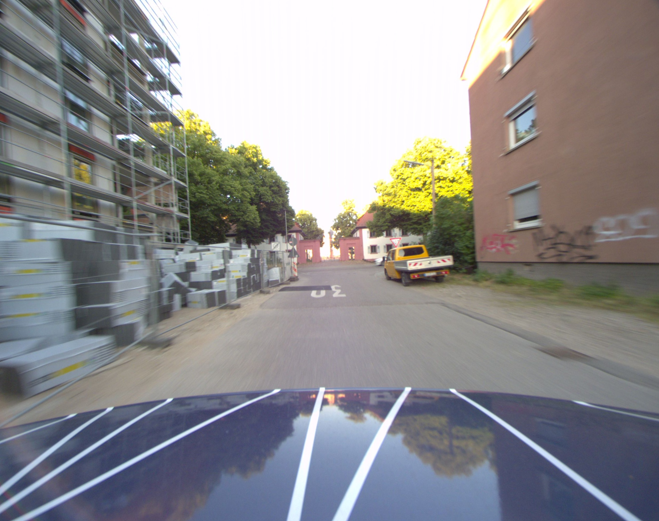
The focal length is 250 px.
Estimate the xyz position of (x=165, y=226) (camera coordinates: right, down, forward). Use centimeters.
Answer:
(-1053, -215, 1590)

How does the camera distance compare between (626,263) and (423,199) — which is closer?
(626,263)

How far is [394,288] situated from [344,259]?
35.9 m

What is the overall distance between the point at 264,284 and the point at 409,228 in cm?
2739

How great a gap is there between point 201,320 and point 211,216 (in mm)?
20030

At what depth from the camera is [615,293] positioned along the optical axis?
6095 millimetres

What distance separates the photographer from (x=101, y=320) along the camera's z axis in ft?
14.2

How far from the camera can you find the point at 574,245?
22.8ft

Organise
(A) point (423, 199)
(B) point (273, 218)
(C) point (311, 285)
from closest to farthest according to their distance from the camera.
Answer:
(C) point (311, 285)
(A) point (423, 199)
(B) point (273, 218)

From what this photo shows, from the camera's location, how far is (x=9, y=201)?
6.89 meters

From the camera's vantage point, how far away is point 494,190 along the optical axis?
9.94 m

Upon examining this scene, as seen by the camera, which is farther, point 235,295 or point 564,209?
point 235,295

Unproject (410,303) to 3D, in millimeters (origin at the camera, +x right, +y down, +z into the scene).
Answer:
(2729, 1463, 8718)

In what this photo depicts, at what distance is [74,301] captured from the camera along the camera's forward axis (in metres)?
4.36

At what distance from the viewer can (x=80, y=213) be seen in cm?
1011

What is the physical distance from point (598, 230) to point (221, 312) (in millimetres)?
10310

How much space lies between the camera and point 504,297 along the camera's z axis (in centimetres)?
849

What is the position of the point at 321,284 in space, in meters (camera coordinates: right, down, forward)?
(-0.50, 1.44, 15.22)

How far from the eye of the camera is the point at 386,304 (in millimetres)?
8676

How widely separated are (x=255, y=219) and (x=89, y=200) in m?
18.3

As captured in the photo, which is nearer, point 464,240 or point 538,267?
point 538,267

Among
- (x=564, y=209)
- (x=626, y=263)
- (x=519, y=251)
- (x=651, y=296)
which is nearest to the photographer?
(x=651, y=296)

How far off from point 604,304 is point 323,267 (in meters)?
32.5
